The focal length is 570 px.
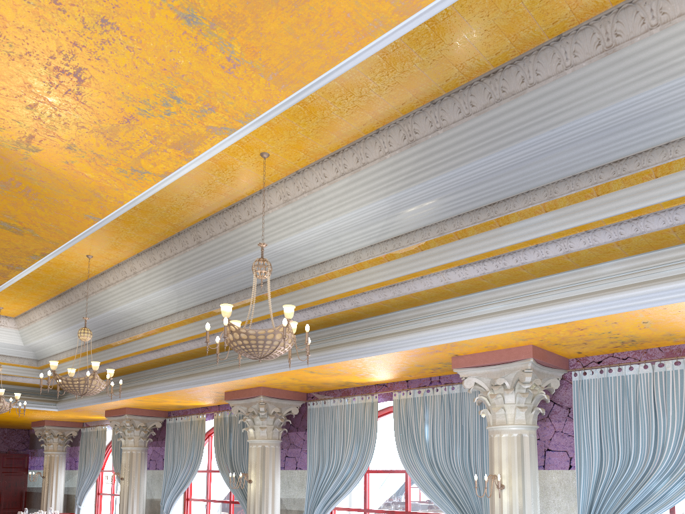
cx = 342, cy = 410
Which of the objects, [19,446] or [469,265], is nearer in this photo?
[469,265]

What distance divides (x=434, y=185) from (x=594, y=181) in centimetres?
138

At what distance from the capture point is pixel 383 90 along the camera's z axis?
4735 millimetres

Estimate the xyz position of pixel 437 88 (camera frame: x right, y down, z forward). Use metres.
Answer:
(0.78, -2.65, 4.71)

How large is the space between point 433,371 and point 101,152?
6086 millimetres

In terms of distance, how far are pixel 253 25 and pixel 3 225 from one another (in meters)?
2.31

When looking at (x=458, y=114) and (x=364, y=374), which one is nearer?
(x=458, y=114)

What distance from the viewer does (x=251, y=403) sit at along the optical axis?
32.9 feet

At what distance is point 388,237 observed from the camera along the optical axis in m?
6.07

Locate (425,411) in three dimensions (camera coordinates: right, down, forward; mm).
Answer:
(1242, 3, 8543)

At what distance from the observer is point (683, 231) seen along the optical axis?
4.74m

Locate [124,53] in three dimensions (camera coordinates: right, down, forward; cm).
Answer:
(-76, -125, 200)

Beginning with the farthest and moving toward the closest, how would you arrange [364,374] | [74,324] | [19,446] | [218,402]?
[19,446] → [218,402] → [74,324] → [364,374]

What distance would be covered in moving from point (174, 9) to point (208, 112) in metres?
0.52

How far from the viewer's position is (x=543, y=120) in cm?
445

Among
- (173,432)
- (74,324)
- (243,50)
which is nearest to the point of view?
(243,50)

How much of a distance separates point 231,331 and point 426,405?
4053 mm

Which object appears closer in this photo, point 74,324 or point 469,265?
point 469,265

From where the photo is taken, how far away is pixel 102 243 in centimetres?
795

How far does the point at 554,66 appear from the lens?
423cm

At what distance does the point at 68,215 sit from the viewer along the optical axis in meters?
3.26

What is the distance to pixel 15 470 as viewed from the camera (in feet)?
63.4

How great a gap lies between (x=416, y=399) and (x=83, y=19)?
717 cm
